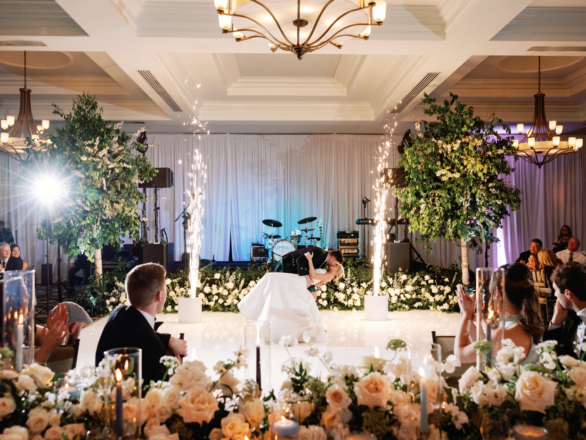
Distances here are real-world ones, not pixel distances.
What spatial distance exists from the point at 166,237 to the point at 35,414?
35.6 feet

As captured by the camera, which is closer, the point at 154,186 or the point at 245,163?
the point at 154,186

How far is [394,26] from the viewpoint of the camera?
577 cm

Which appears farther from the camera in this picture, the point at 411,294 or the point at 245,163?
the point at 245,163

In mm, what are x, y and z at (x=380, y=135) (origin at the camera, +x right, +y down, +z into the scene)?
(2246, -2154, 12510)

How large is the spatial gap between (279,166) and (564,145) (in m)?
6.69

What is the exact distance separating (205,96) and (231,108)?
73 cm

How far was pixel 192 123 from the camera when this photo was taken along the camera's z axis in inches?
437

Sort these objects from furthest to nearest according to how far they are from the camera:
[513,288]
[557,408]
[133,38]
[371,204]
[371,204]
[133,38]
[513,288]
[557,408]

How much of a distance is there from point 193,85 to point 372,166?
215 inches

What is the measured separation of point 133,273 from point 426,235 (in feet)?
18.8

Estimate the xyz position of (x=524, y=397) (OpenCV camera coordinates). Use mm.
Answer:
(698, 534, 1462)

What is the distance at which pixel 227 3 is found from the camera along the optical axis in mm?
3975

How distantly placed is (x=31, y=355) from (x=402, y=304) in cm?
681

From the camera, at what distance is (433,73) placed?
7.22 m

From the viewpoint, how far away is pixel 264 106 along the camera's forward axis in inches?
404

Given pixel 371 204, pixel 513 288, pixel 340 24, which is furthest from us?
pixel 371 204

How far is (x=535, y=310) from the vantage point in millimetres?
2503

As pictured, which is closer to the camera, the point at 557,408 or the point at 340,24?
the point at 557,408

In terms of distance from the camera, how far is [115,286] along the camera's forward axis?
789 centimetres

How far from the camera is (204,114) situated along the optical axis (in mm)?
10394

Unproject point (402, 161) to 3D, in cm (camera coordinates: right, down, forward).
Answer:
(166, -88, 746)

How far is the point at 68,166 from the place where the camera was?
6652 millimetres
